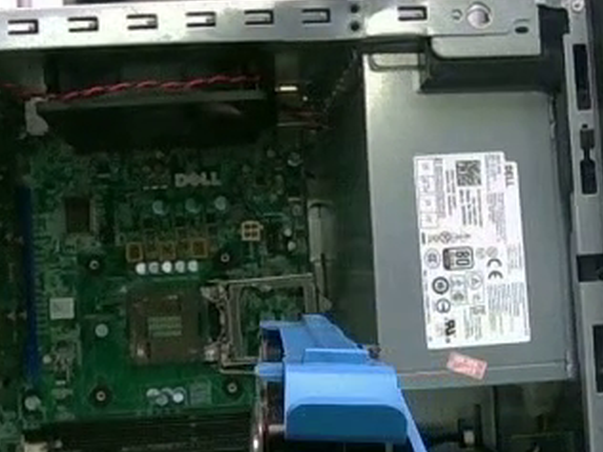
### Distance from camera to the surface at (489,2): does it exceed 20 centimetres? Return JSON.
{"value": true}

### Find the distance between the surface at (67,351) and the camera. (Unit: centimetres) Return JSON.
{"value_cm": 42.3}

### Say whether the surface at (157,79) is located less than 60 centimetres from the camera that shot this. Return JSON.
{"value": true}

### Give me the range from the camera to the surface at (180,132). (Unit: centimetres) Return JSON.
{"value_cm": 36.3}

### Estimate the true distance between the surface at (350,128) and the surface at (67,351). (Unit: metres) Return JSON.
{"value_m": 0.208}

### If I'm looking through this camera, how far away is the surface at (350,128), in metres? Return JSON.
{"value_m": 0.344}

